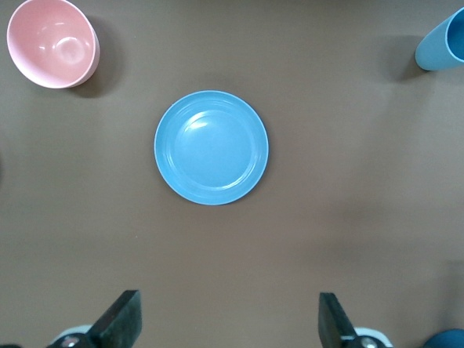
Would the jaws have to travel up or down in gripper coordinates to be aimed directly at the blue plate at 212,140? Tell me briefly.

It's up in the gripper's frame.

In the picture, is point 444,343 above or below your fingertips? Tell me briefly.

In the picture, point 444,343 is below the fingertips.

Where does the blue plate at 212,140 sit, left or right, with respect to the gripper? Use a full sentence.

Measured against the claw, the blue plate at 212,140 lies left.

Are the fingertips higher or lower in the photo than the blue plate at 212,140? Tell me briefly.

In the photo, the fingertips appear lower than the blue plate at 212,140.

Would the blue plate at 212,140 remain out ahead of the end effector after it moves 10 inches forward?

yes

